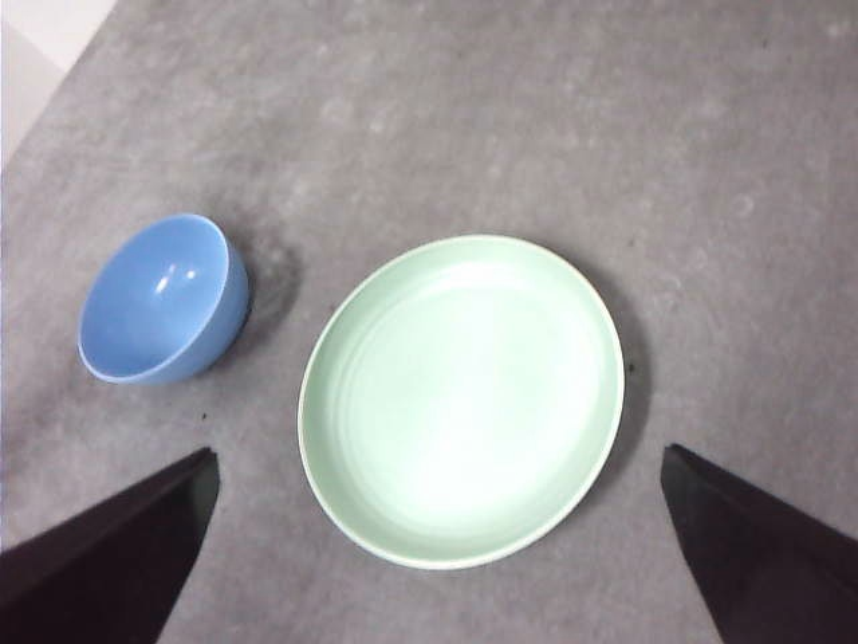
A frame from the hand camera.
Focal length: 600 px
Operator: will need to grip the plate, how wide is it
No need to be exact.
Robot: That'd be about 0.19 m.
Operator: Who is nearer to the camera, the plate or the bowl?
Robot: The plate is in front.
